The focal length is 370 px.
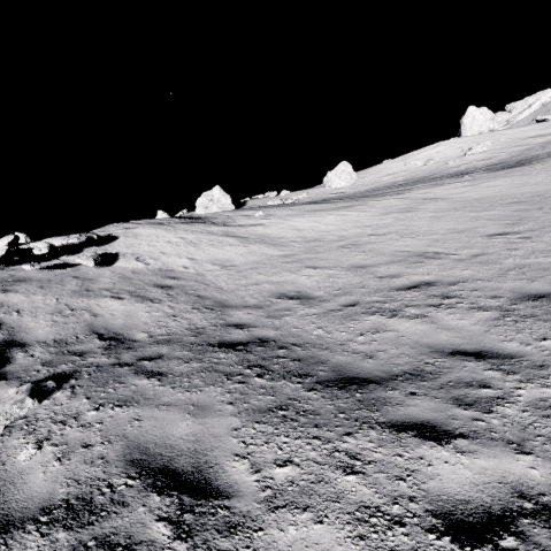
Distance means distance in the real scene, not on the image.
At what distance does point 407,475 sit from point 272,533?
1.28 meters

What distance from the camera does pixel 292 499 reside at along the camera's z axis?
3061 mm

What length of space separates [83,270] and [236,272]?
196 inches

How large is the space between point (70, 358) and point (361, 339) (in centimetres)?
492

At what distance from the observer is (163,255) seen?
42.4ft

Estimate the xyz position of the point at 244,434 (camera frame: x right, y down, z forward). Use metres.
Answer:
(-0.34, 1.68, 3.81)

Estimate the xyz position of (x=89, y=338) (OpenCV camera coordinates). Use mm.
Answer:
(-3566, 1213, 6648)

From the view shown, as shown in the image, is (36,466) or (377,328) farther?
(377,328)

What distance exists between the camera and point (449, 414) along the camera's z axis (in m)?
4.11

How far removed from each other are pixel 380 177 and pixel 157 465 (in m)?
37.7

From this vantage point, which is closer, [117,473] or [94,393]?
[117,473]

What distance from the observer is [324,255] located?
12.1 meters

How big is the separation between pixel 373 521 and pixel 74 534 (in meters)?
2.40

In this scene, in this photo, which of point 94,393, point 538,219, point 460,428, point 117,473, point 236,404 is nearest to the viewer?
point 117,473

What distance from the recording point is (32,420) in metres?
4.17

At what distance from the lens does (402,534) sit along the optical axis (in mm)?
2771

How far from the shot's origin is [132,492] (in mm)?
3158

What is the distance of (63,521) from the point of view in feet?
9.53

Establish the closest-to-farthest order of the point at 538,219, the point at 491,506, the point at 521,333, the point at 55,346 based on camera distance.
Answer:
the point at 491,506
the point at 521,333
the point at 55,346
the point at 538,219

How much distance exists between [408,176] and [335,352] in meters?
31.9

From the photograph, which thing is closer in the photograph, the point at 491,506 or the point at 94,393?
the point at 491,506

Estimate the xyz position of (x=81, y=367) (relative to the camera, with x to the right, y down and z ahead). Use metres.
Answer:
(-3.11, 1.48, 5.54)

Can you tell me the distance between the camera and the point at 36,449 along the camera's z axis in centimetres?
368
